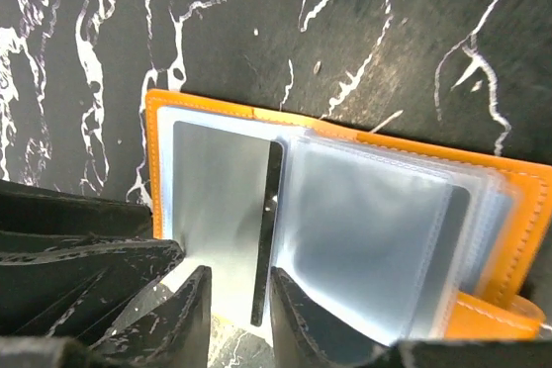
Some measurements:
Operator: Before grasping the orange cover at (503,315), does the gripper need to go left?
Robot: No
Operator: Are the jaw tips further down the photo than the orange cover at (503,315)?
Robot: No
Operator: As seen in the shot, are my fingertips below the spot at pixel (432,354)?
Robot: No
